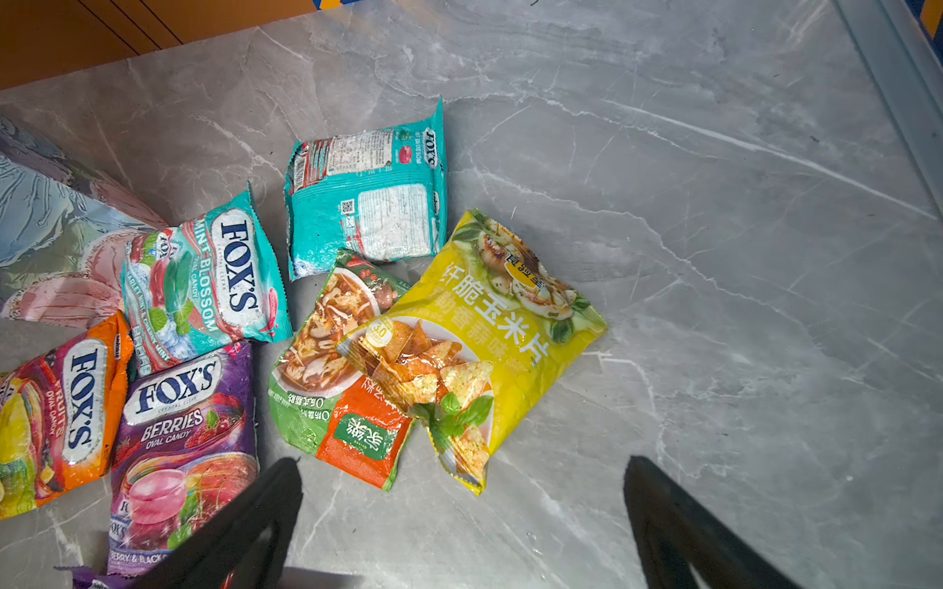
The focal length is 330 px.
remaining TCP advance to the yellow chip bag at <490, 327>: 0.114 m
approach-axis distance from fingertips to the green-orange packet at <337, 398>: 0.126 m
the green-orange packet at <337, 398> sideways distance from gripper: left: 0.090 m
the yellow chip bag at <490, 327> left or right of hand: right
